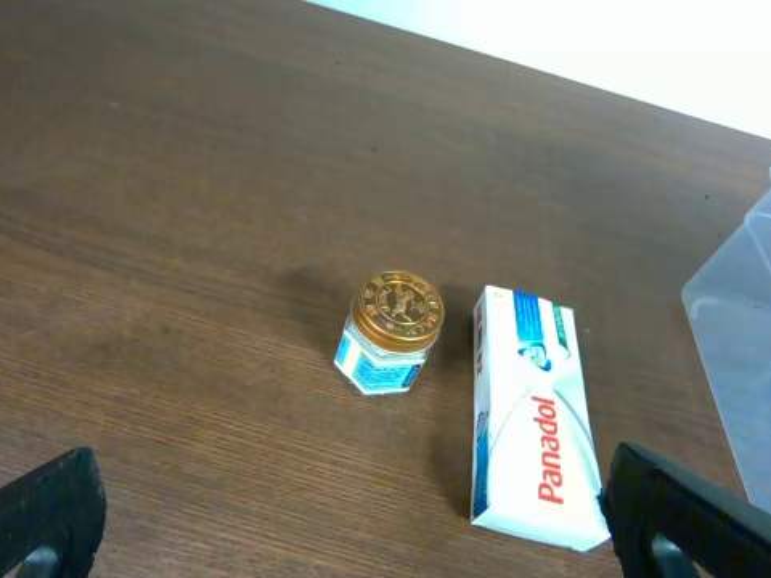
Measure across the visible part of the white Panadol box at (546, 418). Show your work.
Physical span ≈ 5.0 cm
Edge pixels: (476, 418), (587, 418)
Span in the image = 587 − 476 = 111 px
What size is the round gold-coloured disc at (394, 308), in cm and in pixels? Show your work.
Physical span ≈ 3.7 cm
Edge pixels: (360, 292), (438, 330)
Span in the image = √((438 − 360)² + (330 − 292)²) = 87 px
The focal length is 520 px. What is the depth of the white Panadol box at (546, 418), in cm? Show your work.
Distance from the camera = focal length × physical span ÷ span in the image = 520 × 5.0 ÷ 111 = 23.4 cm
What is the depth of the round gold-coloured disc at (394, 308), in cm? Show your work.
Distance from the camera = focal length × physical span ÷ span in the image = 520 × 3.7 ÷ 87 = 22.1 cm
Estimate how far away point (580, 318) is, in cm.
31.9
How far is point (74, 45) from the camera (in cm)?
40.3
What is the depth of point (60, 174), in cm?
30.8
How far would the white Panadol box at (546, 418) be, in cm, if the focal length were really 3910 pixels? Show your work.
Distance from the camera = focal length × physical span ÷ span in the image = 3910 × 5.0 ÷ 111 = 176.1 cm
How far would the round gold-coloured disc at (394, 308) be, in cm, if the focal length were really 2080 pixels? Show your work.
Distance from the camera = focal length × physical span ÷ span in the image = 2080 × 3.7 ÷ 87 = 88.5 cm
